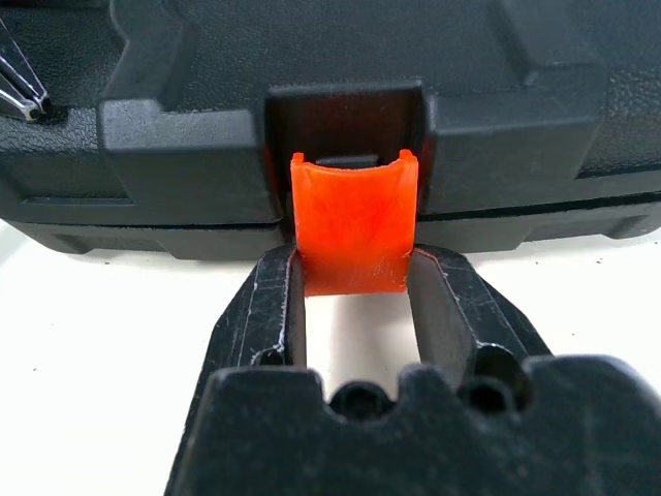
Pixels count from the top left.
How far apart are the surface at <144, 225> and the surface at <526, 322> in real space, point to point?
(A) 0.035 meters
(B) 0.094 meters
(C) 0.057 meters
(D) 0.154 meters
(B) 0.094 meters

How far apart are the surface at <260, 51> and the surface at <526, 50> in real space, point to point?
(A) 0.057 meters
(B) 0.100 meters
(A) 0.057 meters

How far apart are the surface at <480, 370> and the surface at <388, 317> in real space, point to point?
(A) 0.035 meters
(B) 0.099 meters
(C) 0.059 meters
(C) 0.059 meters

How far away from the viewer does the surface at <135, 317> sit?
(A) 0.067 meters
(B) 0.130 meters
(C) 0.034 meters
(B) 0.130 meters

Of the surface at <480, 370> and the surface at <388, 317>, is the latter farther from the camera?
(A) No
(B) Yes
(B) Yes

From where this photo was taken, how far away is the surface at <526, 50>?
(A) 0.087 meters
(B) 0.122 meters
(A) 0.087 meters

